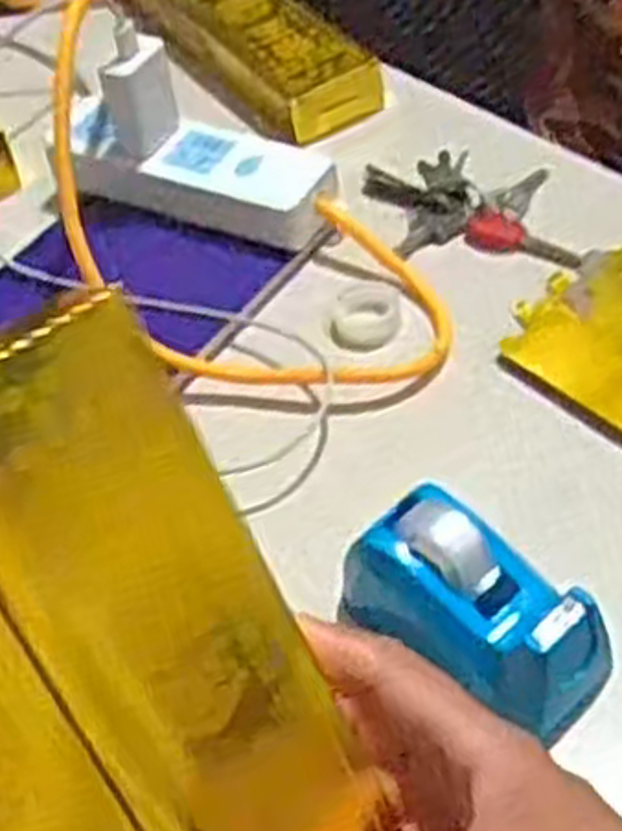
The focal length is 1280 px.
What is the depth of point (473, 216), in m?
0.740
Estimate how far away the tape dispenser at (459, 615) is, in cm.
53.2
